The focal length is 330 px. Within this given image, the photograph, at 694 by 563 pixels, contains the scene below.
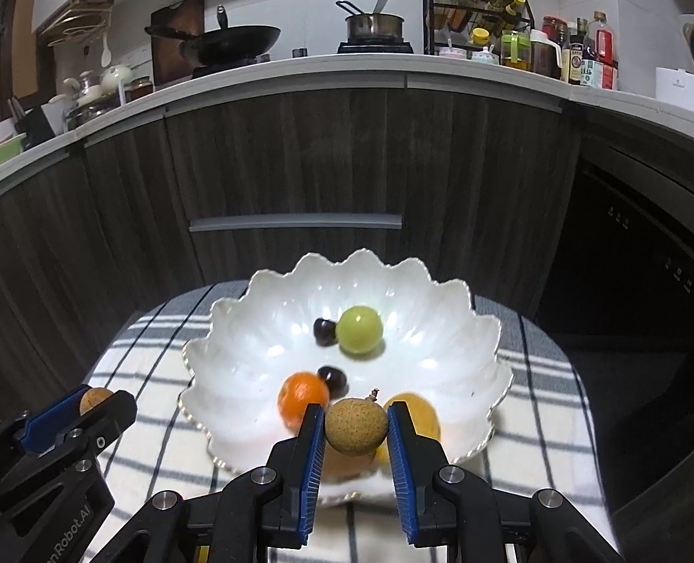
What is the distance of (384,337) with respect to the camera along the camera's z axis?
35.4 cm

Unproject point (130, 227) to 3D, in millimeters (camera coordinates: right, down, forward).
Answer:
(-684, -193, 884)

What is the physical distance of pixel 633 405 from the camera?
36.6cm

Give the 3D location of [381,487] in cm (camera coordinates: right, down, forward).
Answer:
(2.4, 14.6, 20.3)

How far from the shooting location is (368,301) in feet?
1.250

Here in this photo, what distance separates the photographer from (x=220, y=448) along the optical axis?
20.1cm

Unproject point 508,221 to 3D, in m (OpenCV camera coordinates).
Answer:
(0.392, -0.158, 0.739)

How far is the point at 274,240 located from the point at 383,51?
60.0cm

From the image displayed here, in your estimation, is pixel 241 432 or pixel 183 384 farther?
pixel 183 384

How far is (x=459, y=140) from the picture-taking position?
2.153 feet

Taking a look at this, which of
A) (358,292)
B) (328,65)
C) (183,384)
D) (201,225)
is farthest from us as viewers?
(201,225)

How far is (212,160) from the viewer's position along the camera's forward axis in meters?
0.753

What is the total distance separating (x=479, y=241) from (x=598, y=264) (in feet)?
1.030

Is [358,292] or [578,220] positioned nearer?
[358,292]

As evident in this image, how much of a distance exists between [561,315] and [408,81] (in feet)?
2.101

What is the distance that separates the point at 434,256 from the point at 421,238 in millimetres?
61

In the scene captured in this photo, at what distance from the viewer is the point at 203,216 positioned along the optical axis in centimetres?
84.8

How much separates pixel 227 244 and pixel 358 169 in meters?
0.418

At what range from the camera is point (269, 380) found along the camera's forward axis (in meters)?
0.316

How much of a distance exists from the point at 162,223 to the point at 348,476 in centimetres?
91.0

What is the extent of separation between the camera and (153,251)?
0.929 m

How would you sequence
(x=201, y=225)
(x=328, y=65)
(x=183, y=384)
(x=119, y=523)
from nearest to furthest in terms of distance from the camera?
(x=119, y=523) → (x=183, y=384) → (x=328, y=65) → (x=201, y=225)

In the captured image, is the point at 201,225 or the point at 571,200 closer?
the point at 571,200
